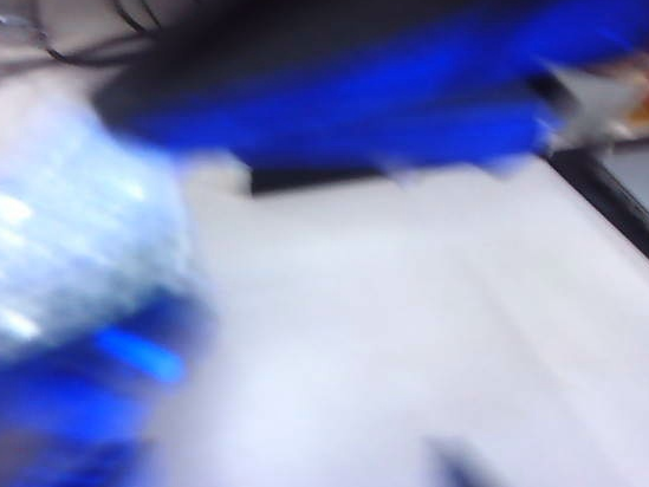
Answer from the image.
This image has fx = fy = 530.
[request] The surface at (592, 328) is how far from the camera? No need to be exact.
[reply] 36 centimetres
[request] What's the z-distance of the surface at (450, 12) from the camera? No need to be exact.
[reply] 7 centimetres
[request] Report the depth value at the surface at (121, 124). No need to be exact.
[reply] 7 centimetres
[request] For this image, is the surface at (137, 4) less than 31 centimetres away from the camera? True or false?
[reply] false
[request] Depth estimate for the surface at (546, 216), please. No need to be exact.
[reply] 45 centimetres
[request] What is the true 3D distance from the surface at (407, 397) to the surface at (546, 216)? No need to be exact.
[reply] 23 centimetres
